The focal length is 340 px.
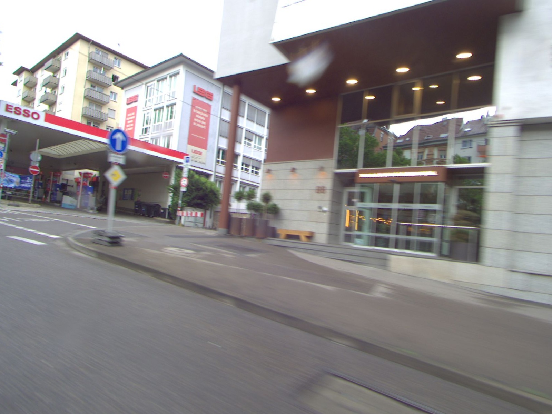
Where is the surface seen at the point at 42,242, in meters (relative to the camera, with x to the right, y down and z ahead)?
(-6.19, 0.91, 8.78)

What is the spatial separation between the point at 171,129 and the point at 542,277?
34.0 meters

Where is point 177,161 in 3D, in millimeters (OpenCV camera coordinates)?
(-9327, -4141, 31873)

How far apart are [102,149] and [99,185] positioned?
13411 mm

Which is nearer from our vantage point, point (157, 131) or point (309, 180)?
point (309, 180)

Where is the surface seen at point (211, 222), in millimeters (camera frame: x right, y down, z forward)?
(-7455, 1750, 38939)

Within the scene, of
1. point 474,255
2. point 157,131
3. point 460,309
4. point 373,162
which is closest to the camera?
point 460,309

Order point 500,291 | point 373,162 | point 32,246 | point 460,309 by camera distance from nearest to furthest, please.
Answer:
point 460,309
point 32,246
point 500,291
point 373,162

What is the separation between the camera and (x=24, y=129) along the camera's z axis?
25205 mm

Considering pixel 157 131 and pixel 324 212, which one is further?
pixel 157 131

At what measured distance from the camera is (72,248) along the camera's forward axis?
27.3 feet

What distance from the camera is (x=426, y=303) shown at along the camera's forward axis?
264 inches

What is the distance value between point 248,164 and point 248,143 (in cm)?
257

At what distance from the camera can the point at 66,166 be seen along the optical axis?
143 ft

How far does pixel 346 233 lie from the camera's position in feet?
51.3

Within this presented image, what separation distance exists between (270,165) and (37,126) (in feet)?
57.9

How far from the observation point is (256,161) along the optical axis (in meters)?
44.9

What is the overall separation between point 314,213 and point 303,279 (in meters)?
8.07

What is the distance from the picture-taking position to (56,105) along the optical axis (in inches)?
2185

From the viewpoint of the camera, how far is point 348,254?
1133 centimetres

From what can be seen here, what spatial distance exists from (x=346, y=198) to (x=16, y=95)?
78421 millimetres

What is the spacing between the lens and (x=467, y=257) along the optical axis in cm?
968

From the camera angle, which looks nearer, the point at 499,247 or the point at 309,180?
the point at 499,247
